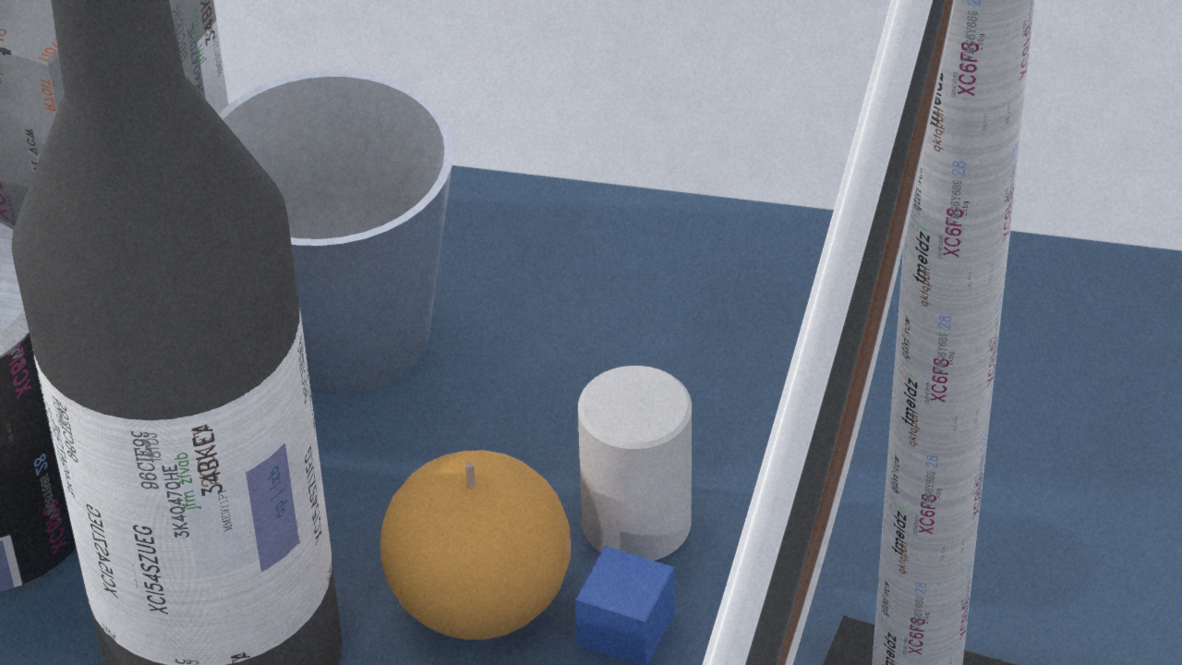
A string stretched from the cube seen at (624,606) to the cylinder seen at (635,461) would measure 1.8 in.
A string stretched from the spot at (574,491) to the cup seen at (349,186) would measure 5.5 in.
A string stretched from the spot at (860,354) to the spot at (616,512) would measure 11.2 in.
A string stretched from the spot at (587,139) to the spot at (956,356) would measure 65.3 in.
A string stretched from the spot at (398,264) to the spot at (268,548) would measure 5.7 in.
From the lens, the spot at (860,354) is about 27.1 in away.
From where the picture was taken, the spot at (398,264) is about 39.0 in away.
